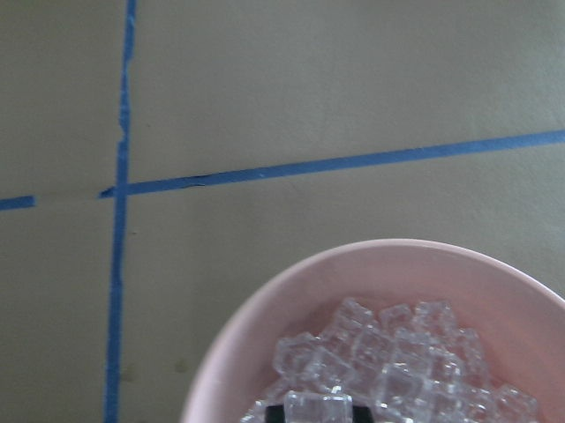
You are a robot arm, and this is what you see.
[request] What's the camera's distance to pixel <219, 114>, in cm? Roughly is fine.
[reply] 35 centimeters
[request] Report the depth value at pixel <210, 100>. Answer in cm. Roughly is fine.
[reply] 35 centimeters
[request] how far away is pixel <210, 100> from pixel <523, 256>
Answer in cm. Roughly is fine.
[reply] 27 centimeters
[request] How far from the camera would you say pixel <364, 37> is, in cm? Roughly is fine.
[reply] 36 centimeters
[request] So how far away from us is pixel <342, 368> in this picture, in cm? Roughly is fine.
[reply] 23 centimeters
[request] Does pixel <5, 29> or pixel <409, 320> sit farther from the camera?
[reply] pixel <5, 29>
[request] How far is pixel <219, 114> away from pixel <364, 37>, in cm? Roughly is fine.
[reply] 15 centimeters
